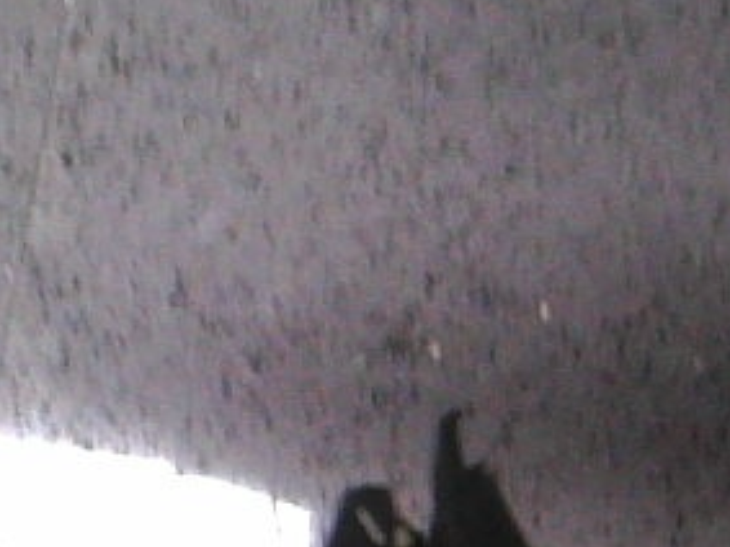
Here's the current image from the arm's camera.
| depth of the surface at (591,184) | 28.0 cm |
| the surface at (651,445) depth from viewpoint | 27.8 cm |
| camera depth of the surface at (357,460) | 27.7 cm |
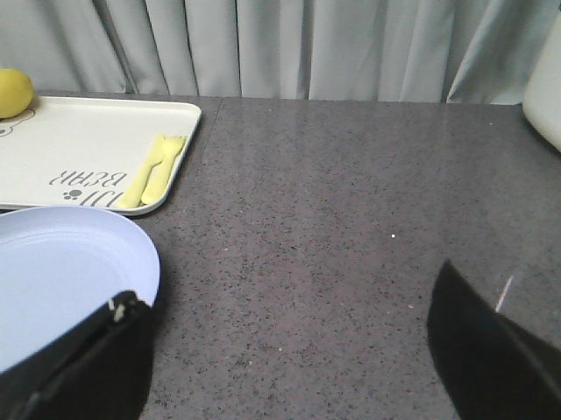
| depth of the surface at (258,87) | 70.9 cm |
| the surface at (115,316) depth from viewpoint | 9.7 cm |
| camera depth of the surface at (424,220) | 47.4 cm |
